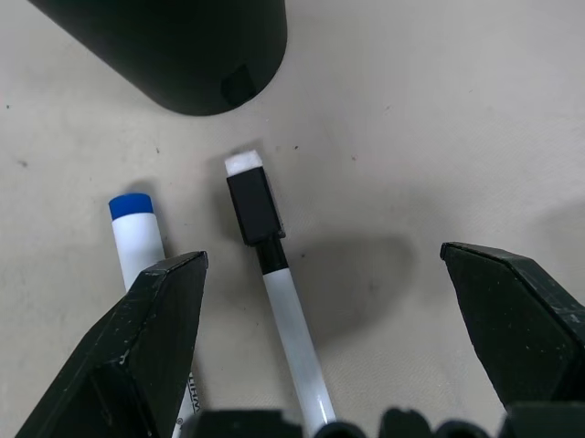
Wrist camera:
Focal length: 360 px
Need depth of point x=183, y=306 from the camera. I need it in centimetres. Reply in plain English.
Around 8.2 centimetres.
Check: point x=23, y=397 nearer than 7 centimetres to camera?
no
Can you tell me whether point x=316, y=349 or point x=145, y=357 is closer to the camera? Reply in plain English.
That would be point x=145, y=357.
